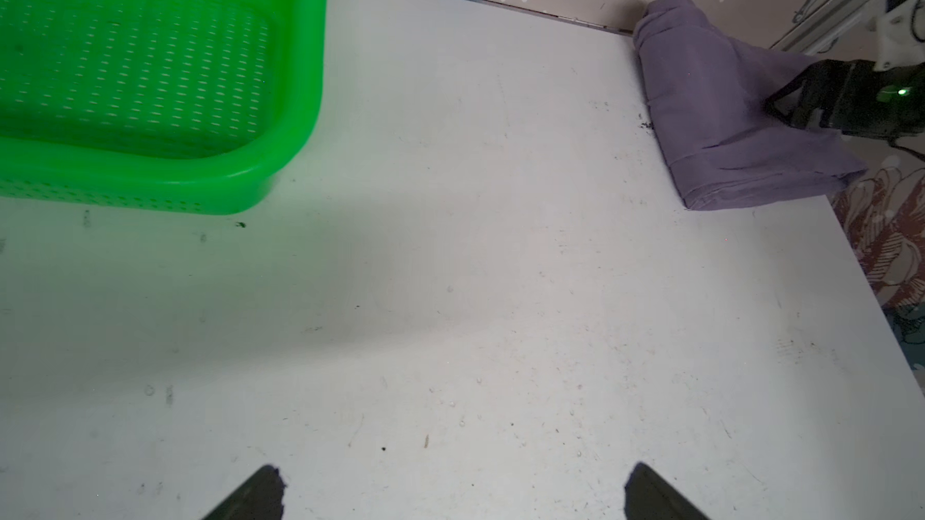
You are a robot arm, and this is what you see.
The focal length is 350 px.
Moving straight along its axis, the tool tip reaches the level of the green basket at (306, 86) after 144 mm.
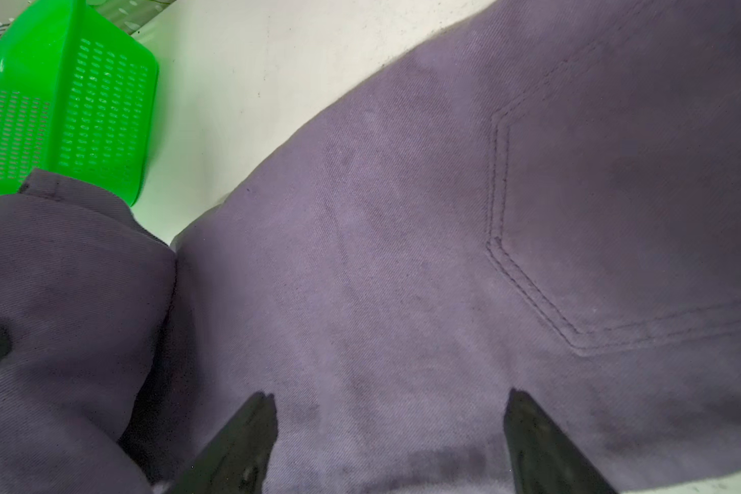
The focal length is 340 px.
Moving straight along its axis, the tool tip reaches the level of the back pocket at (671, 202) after 70 mm.
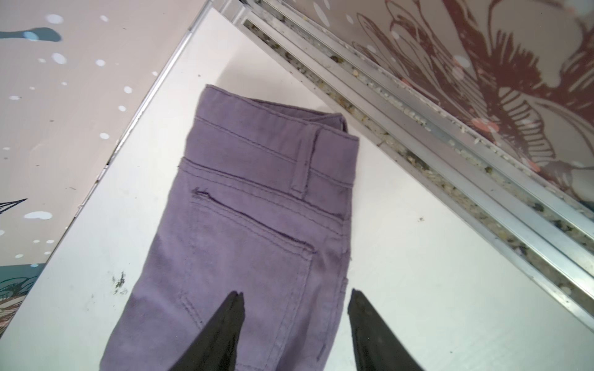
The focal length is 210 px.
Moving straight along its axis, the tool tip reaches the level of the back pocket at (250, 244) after 78 mm.
